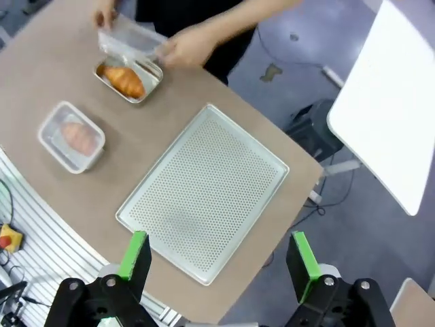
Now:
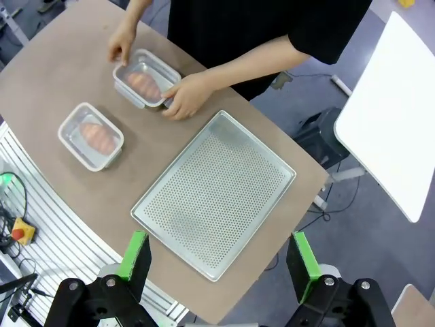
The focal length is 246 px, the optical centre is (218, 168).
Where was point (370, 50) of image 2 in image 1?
[360, 40]
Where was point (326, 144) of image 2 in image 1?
[319, 137]
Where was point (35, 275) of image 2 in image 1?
[25, 283]
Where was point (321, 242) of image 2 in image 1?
[317, 236]
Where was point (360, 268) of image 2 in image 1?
[357, 262]
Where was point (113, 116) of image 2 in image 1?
[94, 114]
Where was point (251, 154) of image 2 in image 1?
[240, 149]
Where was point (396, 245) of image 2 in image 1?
[393, 237]
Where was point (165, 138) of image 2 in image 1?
[149, 136]
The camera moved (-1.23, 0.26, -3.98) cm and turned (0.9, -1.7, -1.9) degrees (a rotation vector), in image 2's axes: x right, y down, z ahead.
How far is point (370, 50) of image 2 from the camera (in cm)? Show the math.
Match in image 1: (360, 40)
Lens distortion: too large to triangulate
Depth by eye ≈ 208.2 cm
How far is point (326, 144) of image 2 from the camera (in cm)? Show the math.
Match in image 1: (319, 137)
Lens distortion: too large to triangulate
Depth by eye ≈ 131.3 cm
